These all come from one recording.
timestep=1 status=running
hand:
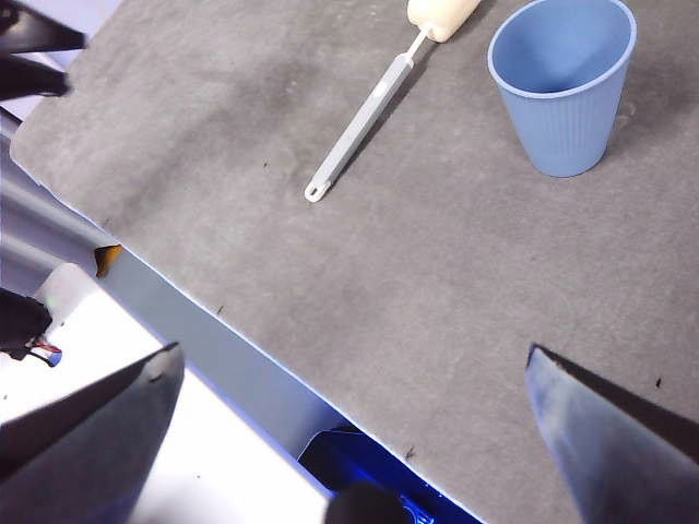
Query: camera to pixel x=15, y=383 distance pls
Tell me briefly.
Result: 516 mm.
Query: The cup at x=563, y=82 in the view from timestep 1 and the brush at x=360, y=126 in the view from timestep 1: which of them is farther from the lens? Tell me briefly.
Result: The brush is the farther one.
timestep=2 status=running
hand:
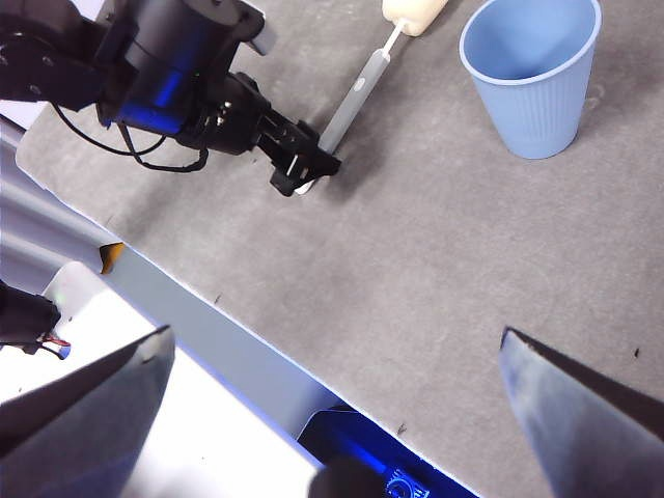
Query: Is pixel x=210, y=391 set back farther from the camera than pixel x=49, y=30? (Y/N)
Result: Y.
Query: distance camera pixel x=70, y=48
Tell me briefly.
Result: The camera is 274 mm from pixel x=70, y=48.
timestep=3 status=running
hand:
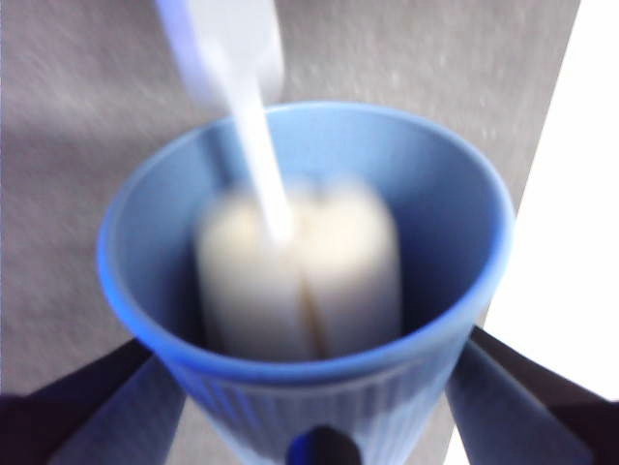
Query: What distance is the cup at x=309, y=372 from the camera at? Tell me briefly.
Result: It's 63 mm away.
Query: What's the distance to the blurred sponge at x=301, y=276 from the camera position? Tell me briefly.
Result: It's roughly 109 mm from the lens.
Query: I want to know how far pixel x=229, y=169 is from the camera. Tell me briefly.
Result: Close to 120 mm.
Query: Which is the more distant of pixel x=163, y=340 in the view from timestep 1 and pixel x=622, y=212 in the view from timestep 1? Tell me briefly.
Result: Probably pixel x=163, y=340 in the view from timestep 1.
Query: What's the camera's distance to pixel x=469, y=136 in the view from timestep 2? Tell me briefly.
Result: I'd estimate 408 mm.
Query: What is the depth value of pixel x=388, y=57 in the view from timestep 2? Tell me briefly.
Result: Roughly 461 mm.
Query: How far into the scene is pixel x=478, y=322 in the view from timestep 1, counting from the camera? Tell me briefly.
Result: That's 356 mm.
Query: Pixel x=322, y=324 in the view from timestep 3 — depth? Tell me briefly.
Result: Around 106 mm.
